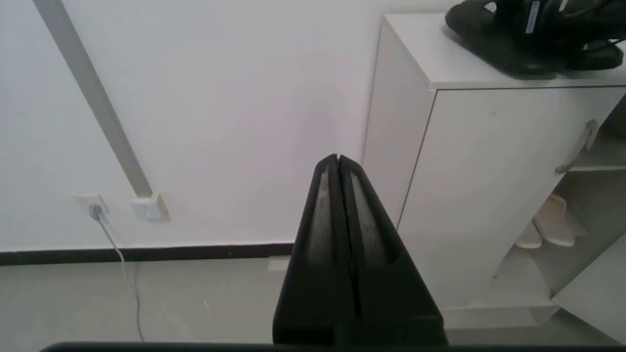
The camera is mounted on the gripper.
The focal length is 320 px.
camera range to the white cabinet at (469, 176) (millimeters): 499
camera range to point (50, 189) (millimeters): 901
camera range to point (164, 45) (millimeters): 640
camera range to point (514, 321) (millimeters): 1007
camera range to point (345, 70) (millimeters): 694
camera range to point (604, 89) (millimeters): 409
